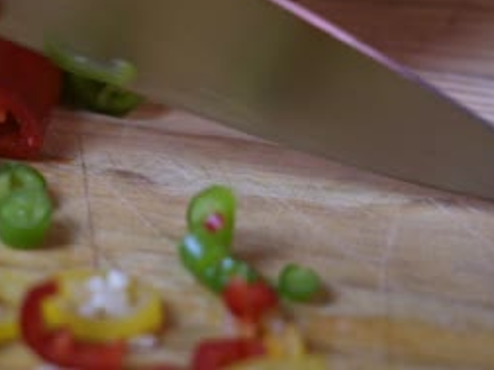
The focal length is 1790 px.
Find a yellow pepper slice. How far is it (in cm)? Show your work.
Position in the image: (102, 320)
Edges: (46, 302), (161, 316)
Size in the image = √((161 − 46)² + (316 − 302)²) = 116 px
True size ≈ 1.5 cm
Distance from the camera = focal length × true size / size in the image = 1790 × 1.5 / 116 = 23.1 cm
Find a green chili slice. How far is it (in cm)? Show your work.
Position in the image: (93, 67)
Edges: (46, 51), (134, 77)
Size in the image = √((134 − 46)² + (77 − 51)²) = 92 px
True size ≈ 1.4 cm
Distance from the camera = focal length × true size / size in the image = 1790 × 1.4 / 92 = 27.2 cm
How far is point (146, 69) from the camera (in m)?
0.263
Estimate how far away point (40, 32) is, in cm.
26.0
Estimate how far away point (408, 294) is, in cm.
25.0
